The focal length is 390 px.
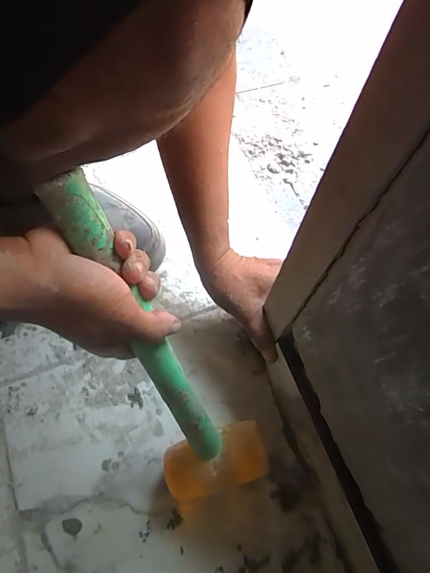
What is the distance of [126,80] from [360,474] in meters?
0.299

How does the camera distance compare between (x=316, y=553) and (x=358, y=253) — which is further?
(x=316, y=553)

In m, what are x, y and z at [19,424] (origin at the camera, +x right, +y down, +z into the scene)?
(-0.211, 0.149, 0.421)

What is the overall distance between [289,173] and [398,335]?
50.6 cm

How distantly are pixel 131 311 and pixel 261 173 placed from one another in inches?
18.49

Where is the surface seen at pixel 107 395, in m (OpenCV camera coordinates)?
(-0.121, 0.123, 0.438)

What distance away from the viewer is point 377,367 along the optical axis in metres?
0.221

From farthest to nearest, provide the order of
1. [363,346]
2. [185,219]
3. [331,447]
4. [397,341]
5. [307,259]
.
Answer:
[185,219] → [331,447] → [307,259] → [363,346] → [397,341]

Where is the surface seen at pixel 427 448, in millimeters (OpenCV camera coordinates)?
(108, 82, 198)

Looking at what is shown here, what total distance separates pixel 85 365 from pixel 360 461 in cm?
30.7

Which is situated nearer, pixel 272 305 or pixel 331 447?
pixel 331 447

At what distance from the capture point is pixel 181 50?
0.576ft

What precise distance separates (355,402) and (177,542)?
252mm

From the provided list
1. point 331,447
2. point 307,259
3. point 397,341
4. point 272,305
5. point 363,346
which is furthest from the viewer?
point 272,305

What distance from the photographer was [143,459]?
0.412m

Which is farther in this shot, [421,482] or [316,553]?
[316,553]

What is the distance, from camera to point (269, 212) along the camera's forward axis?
61.8 centimetres

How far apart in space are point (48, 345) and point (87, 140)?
28.3 centimetres

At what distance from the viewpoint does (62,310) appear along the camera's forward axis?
226 millimetres

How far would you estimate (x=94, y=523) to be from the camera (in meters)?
0.387

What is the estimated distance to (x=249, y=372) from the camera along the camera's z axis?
17.92 inches

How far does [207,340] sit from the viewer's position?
47.6 cm

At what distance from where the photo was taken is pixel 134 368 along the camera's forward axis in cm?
45.0
